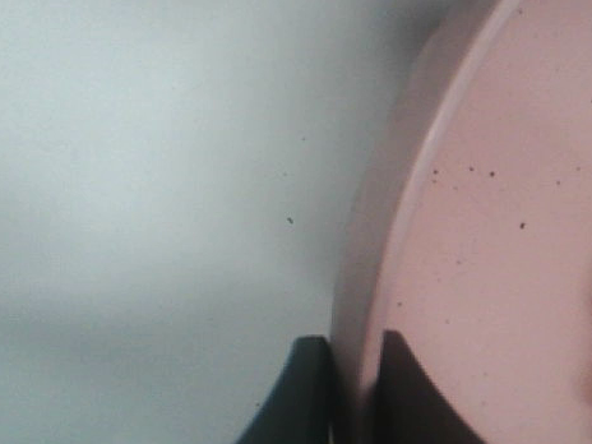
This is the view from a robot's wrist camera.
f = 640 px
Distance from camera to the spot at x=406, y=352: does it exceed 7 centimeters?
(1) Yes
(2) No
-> (1)
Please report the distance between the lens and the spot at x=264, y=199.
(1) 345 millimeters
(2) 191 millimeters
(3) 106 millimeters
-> (2)
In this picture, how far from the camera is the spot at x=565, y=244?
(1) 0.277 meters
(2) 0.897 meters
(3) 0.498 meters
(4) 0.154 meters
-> (4)
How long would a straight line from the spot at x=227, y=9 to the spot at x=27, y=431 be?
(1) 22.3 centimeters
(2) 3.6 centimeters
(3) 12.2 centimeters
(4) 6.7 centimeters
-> (3)
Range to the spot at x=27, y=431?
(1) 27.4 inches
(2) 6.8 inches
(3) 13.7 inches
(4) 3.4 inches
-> (2)
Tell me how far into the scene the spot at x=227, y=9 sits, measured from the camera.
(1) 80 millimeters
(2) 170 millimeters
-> (2)
